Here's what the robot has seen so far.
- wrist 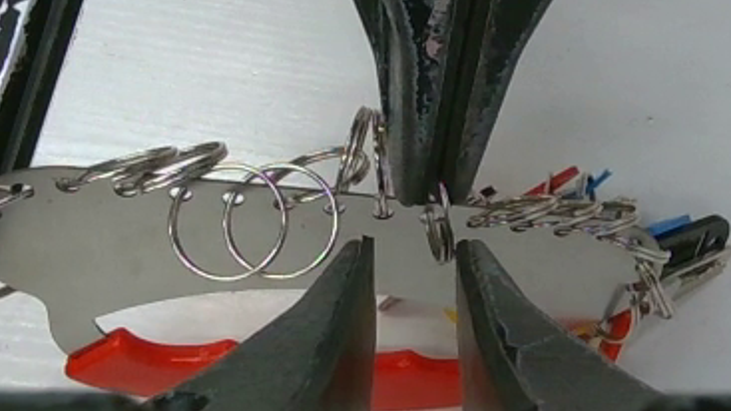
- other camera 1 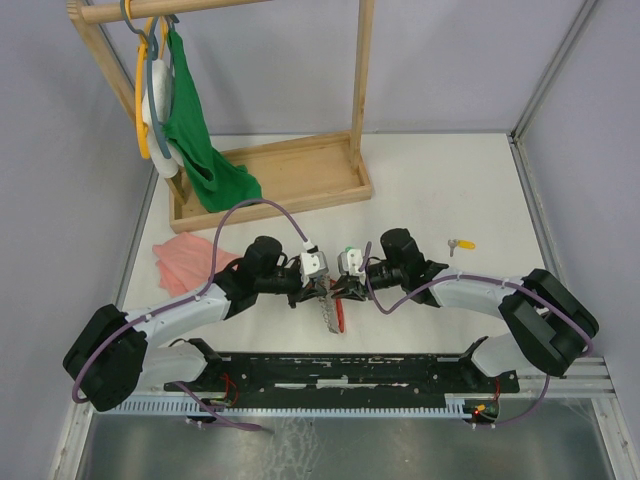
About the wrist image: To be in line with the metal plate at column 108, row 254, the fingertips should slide 6.1 cm to the left.
